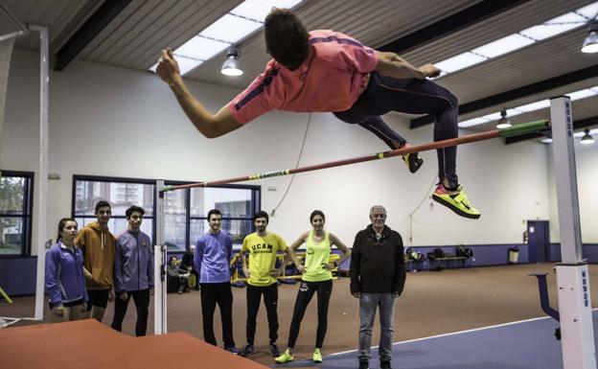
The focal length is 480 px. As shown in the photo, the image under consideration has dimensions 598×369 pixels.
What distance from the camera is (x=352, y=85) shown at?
2.04m

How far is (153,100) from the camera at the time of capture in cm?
1003

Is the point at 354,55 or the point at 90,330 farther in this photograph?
the point at 90,330

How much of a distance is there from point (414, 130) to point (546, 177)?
283 inches

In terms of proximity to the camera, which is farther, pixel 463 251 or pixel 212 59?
pixel 463 251

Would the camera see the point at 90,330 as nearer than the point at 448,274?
Yes

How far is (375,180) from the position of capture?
13.5 meters

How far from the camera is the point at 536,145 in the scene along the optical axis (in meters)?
17.9

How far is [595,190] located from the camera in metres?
17.0

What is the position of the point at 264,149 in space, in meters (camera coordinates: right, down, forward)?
(-0.83, -0.84, 11.45)

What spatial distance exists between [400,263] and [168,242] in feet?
25.5

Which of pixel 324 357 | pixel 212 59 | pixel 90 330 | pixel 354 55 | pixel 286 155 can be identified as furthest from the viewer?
pixel 286 155

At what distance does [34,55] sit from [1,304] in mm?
4398

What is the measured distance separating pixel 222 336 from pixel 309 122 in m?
8.01

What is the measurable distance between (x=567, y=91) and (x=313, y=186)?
6783mm

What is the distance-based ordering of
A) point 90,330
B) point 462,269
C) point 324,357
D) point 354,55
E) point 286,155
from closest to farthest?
point 354,55 < point 90,330 < point 324,357 < point 286,155 < point 462,269

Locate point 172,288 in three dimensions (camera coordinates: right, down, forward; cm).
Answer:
(-238, 196, 913)

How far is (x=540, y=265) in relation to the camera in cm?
1684

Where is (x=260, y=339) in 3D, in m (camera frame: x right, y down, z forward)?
(-0.42, 1.67, 5.19)

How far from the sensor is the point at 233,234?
11.6m

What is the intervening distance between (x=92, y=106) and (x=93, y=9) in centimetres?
227

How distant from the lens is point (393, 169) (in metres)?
14.0

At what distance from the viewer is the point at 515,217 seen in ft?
56.0
